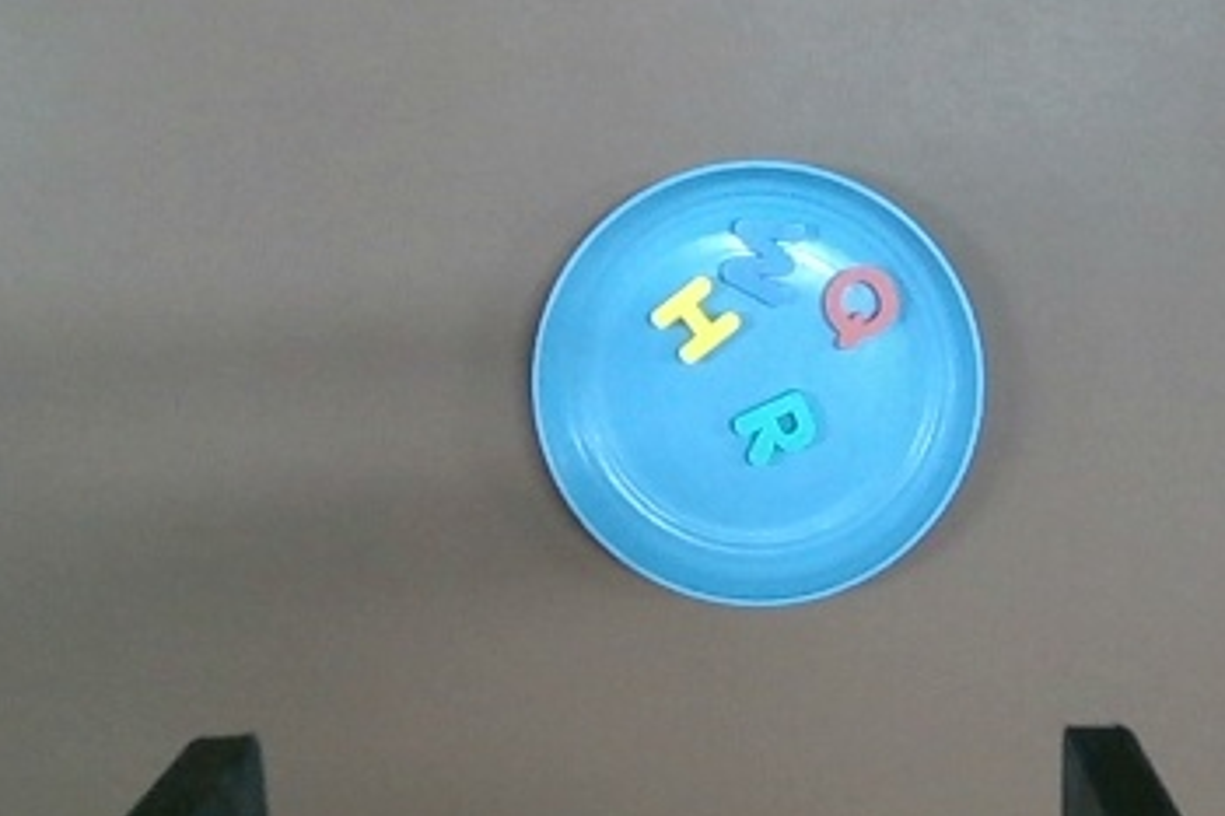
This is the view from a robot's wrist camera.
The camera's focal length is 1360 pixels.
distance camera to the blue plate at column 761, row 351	61.3 cm
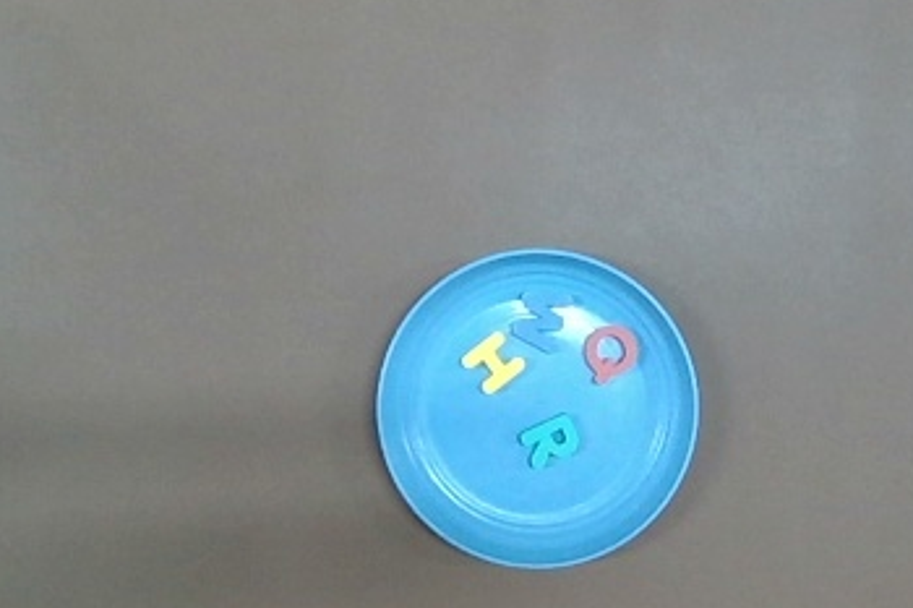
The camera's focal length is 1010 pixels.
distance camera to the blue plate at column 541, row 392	64.0 cm
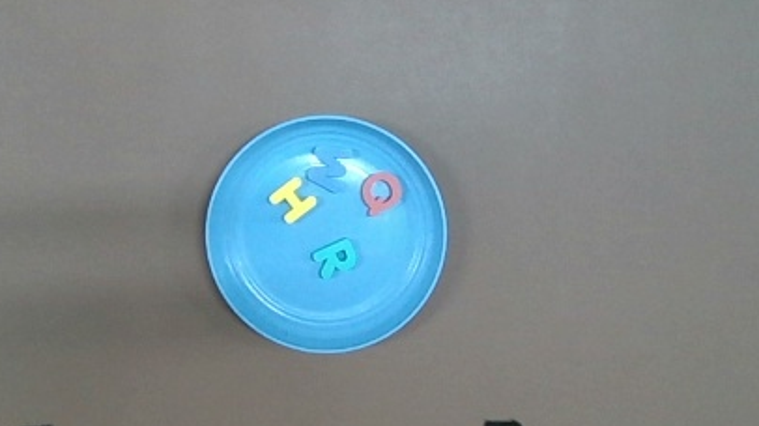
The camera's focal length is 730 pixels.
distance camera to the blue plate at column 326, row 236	61.3 cm
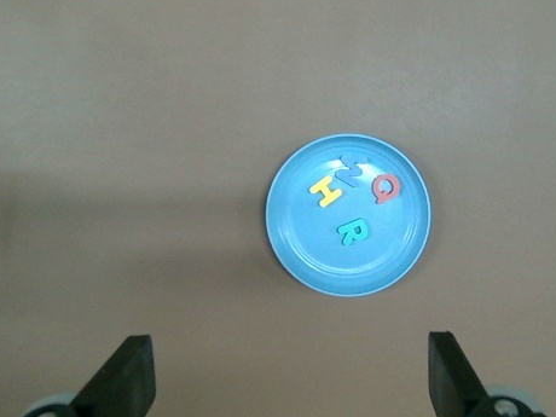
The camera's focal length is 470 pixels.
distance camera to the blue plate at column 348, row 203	58.1 cm
